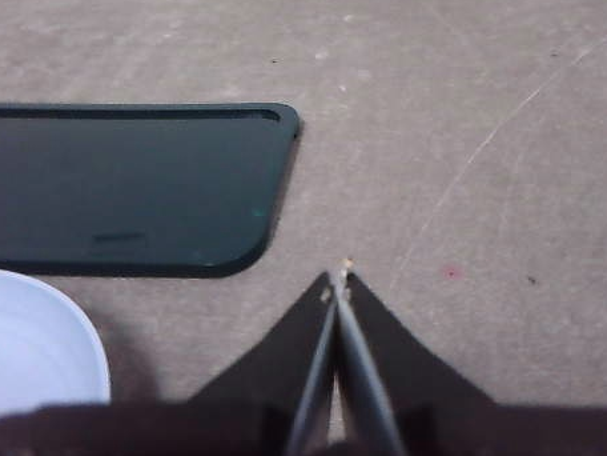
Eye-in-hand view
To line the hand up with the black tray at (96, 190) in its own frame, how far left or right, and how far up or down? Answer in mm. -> Move 142 mm to the left and 66 mm down.
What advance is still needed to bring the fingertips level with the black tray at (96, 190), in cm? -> 22.3 cm.
